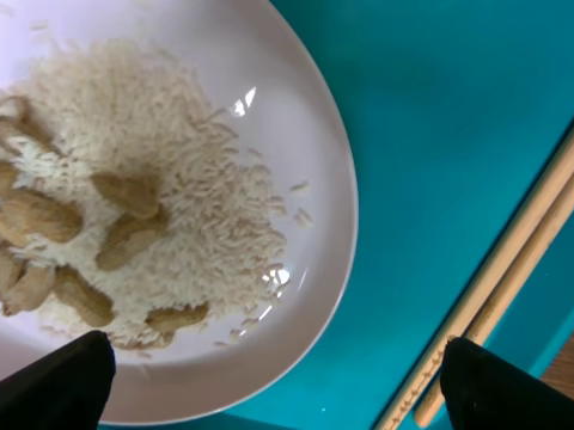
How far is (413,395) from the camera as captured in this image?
0.179 meters

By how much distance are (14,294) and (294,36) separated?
0.447 feet

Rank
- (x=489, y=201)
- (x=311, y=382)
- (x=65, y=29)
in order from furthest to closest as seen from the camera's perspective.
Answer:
(x=311, y=382), (x=489, y=201), (x=65, y=29)

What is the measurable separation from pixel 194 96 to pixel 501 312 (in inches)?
5.74

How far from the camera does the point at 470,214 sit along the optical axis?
0.482 ft

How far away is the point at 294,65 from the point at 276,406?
0.507ft

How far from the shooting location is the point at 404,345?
0.171 m

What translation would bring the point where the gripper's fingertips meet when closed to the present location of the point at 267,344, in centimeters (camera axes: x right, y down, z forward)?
(-0.5, 1.9, 6.4)

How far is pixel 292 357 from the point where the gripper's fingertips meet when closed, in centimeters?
5.9

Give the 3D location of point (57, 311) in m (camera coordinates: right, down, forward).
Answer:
(-0.092, 0.039, 0.153)

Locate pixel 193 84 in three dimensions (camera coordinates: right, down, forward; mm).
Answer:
(-31, -43, 126)

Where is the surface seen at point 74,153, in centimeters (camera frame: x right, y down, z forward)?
(-7.0, -2.0, 12.5)

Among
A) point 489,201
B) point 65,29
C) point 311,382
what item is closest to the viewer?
point 65,29

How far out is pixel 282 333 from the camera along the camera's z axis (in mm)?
156

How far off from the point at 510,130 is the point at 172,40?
4.59 inches

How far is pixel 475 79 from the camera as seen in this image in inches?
5.06

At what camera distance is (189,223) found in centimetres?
13.7

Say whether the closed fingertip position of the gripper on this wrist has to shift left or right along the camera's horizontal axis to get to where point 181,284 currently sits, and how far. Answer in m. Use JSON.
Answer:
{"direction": "left", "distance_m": 0.037}

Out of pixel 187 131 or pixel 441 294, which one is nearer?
pixel 187 131

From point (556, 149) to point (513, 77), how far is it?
32 millimetres

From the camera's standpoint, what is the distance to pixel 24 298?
0.143 metres

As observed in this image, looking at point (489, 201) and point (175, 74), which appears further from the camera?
point (489, 201)

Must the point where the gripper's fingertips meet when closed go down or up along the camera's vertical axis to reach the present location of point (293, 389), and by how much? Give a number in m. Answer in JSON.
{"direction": "down", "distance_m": 0.049}

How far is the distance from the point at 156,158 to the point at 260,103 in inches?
1.55

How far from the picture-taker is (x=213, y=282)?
0.483 ft

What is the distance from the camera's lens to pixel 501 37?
0.124m

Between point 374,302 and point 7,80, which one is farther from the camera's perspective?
point 374,302
